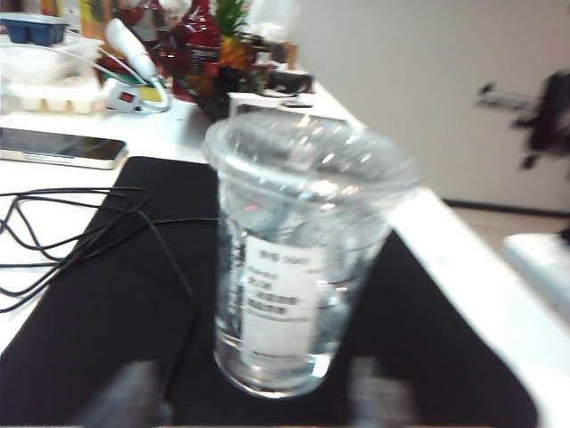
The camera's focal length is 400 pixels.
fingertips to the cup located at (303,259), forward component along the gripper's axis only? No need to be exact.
6 centimetres.

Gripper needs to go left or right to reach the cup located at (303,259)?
Right.

